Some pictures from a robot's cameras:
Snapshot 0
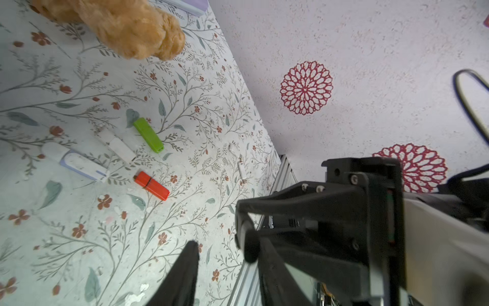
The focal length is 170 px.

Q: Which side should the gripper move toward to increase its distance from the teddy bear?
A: right
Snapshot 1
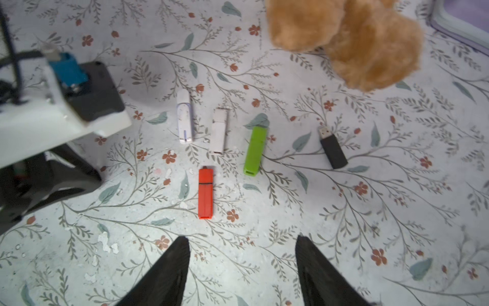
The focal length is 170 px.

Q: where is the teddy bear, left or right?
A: right
